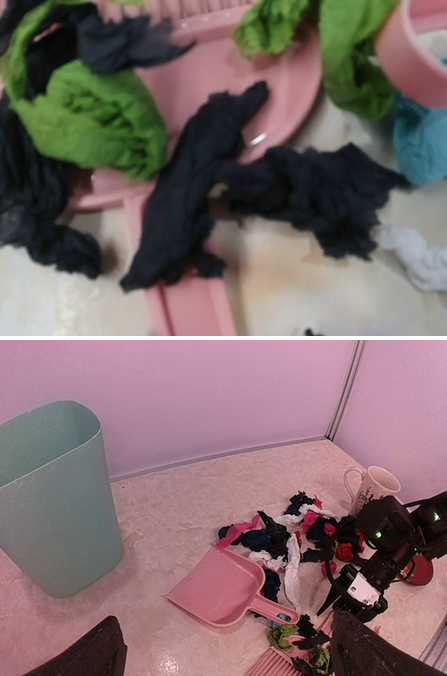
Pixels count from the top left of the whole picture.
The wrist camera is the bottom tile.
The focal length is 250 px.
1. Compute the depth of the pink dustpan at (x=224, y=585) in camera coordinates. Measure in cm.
The camera is 41.9 cm from the pink dustpan at (x=224, y=585).
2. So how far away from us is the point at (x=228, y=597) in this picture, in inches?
Roughly 15.9 in from the viewpoint.
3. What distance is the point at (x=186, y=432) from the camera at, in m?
Around 0.629 m.
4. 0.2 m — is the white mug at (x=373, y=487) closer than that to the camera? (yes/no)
no
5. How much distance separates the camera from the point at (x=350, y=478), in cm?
That's 71.0 cm.
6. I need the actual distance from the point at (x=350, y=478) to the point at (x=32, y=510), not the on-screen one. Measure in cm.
Best guess: 79.2 cm.
